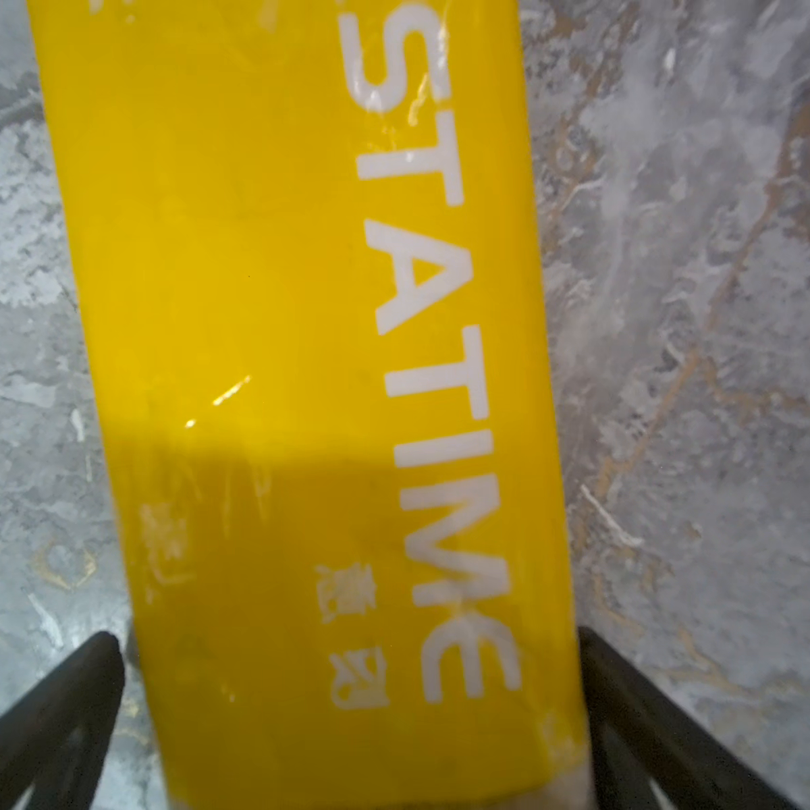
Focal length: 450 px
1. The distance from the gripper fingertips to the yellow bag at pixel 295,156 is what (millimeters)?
89 millimetres
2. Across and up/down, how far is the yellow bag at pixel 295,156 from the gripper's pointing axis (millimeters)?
left: 5 millimetres and up: 87 millimetres
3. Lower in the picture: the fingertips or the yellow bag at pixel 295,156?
the fingertips
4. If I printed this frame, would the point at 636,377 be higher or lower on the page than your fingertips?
higher
